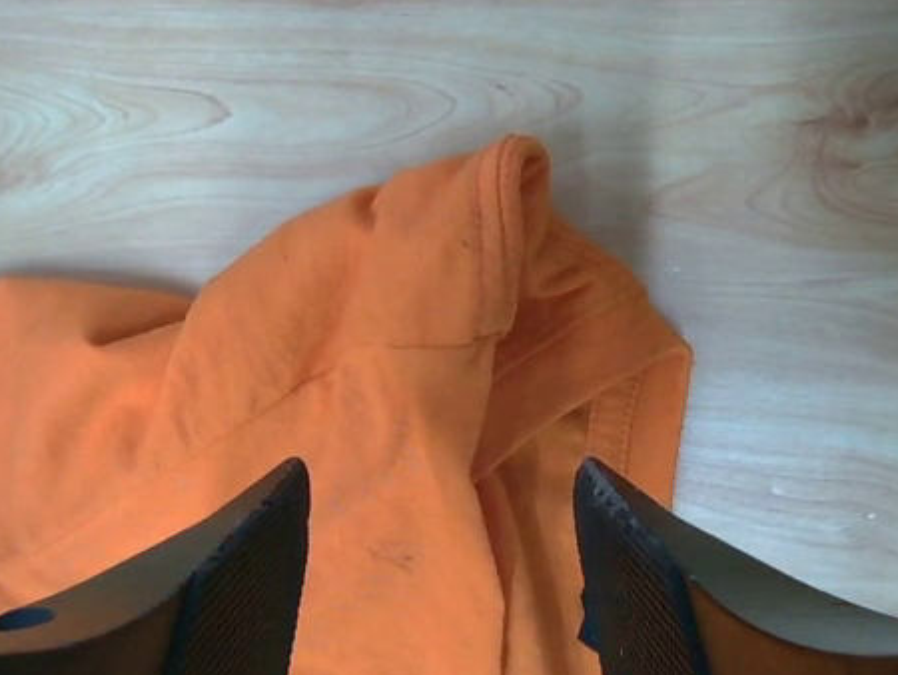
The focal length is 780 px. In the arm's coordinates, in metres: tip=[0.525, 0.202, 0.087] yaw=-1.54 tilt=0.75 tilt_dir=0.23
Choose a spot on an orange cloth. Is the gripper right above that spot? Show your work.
Orange cloth: pixel (424, 338)
Spot straight below the gripper: (465, 452)
Offset right in the picture ≈ -0.008 m
Offset up in the picture ≈ 0.026 m
Picture right, in the arm's axes = (cos(yaw), sin(yaw)) = (cos(-1.54), sin(-1.54)) = (0.031, -1.000)
Picture up, in the arm's axes = (-sin(yaw), cos(yaw)) = (1.000, 0.031)
Move = offset right × picture right + offset up × picture up = -0.008 × (0.031, -1.000) + 0.026 × (1.000, 0.031) = (0.026, 0.009) m
New position = tip + move = (0.525, 0.202) + (0.026, 0.009) = (0.551, 0.211) m
Length of the move = √(0.026² + 0.009²) = 0.028 m
Lined up (within 0.02 m)? 0.028 ≥ 0.02, so no
